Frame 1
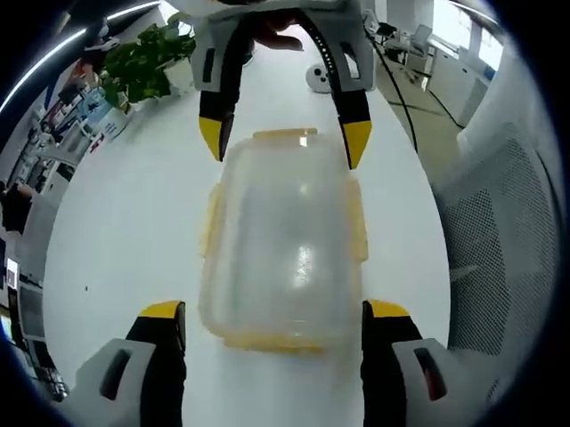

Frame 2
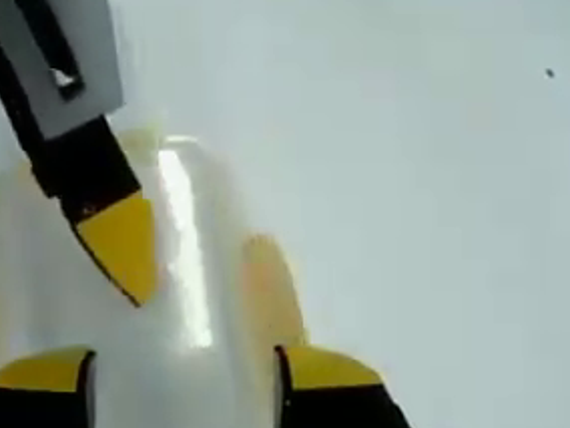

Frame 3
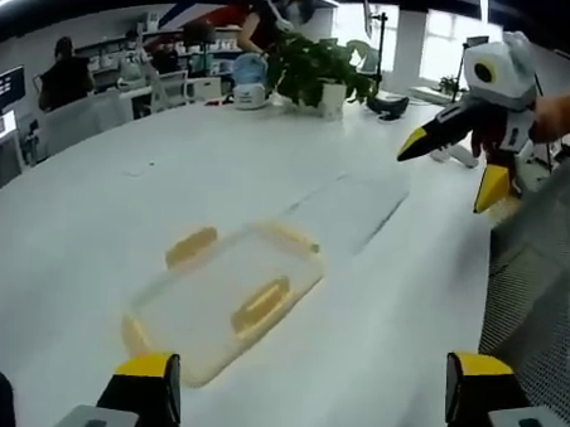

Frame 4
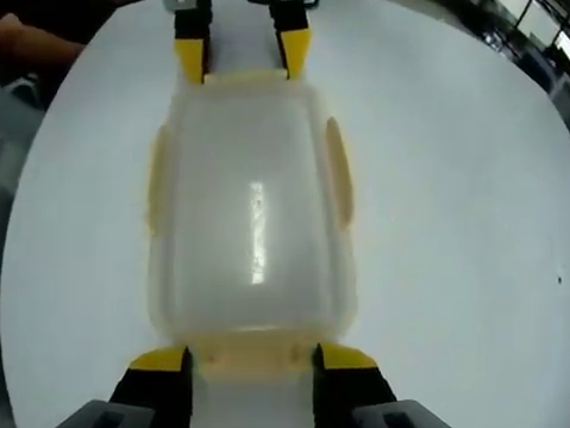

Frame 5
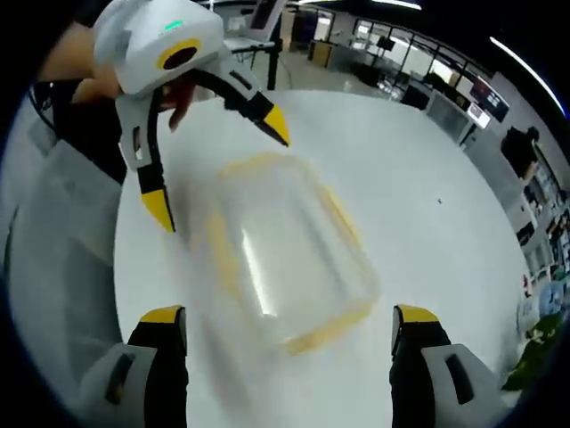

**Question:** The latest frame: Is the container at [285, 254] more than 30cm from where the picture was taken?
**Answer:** no

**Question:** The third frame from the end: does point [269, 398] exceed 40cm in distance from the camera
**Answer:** no

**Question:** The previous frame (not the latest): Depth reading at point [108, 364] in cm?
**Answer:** Depth: 10.3cm.

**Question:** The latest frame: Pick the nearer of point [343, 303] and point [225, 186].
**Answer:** That's point [343, 303].

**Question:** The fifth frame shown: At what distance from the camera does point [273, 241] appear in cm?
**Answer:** 22.4cm.

